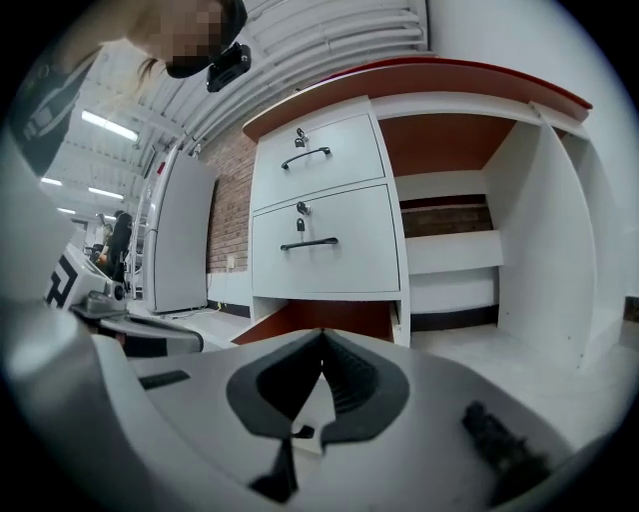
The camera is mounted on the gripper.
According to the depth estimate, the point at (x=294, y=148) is 0.309m from the camera.
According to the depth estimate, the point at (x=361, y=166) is 0.243m from the camera.
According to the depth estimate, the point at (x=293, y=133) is 0.317m from the camera.
